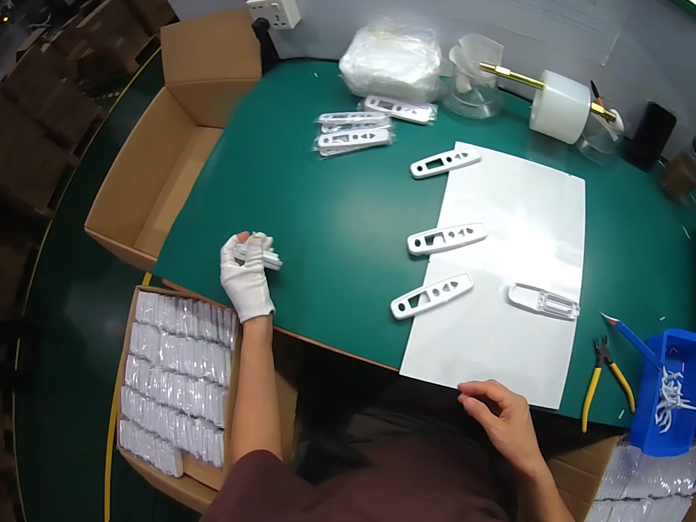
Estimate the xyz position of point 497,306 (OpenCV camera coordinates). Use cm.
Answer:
(21.0, 6.3, 42.5)

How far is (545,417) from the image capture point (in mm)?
482

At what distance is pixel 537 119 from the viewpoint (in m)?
0.431

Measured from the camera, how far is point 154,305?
622mm

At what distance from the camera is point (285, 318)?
49.7 centimetres

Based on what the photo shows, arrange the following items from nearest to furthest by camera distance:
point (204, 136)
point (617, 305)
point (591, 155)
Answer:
1. point (617, 305)
2. point (591, 155)
3. point (204, 136)

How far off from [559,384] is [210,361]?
0.593 meters

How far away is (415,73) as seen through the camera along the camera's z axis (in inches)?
19.64

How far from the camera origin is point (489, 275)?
17.22 inches

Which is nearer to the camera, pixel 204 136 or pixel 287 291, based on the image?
pixel 287 291

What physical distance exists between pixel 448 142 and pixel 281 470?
1.868ft

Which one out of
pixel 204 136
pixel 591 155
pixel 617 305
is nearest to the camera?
pixel 617 305

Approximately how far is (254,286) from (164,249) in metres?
0.297

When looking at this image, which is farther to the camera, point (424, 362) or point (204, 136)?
point (204, 136)

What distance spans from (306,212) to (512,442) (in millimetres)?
460

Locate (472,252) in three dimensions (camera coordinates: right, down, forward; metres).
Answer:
(0.182, -0.014, 0.455)

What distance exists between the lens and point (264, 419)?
40.2 cm

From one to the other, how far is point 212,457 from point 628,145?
3.358 feet

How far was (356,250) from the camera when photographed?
50.4 centimetres

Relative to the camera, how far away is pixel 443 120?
0.542 m

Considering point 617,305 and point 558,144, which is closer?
point 617,305

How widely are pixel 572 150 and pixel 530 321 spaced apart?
344mm

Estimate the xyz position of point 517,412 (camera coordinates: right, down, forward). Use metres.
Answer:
(0.197, 0.177, 0.317)
